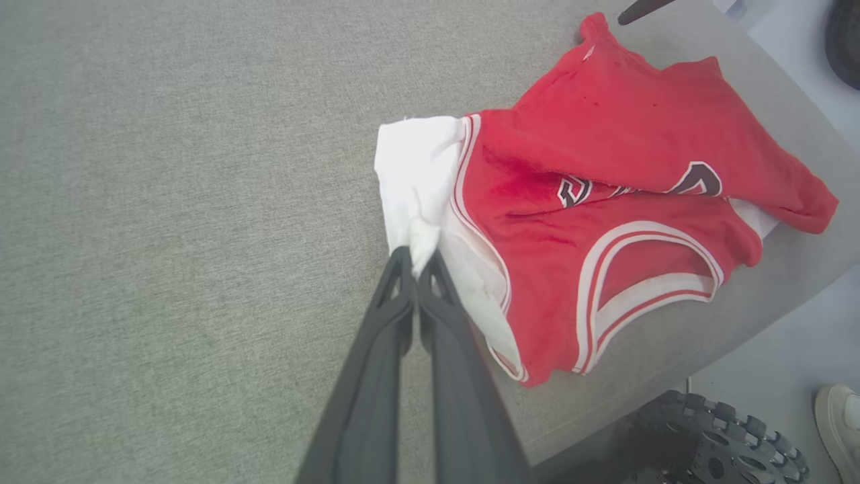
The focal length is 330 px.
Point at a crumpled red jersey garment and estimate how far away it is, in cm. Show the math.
Location: (604, 201)
Edges: (532, 86), (660, 306)
Apparent size = √((660 − 532)² + (306 − 86)²) = 255 px
Real size ≈ 20.8 cm
Distance = focal length × real size ÷ apparent size = 330 × 20.8 ÷ 255 = 26.9 cm
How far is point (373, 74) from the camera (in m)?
0.273
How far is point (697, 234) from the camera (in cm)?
26.2
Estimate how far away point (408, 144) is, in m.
0.169
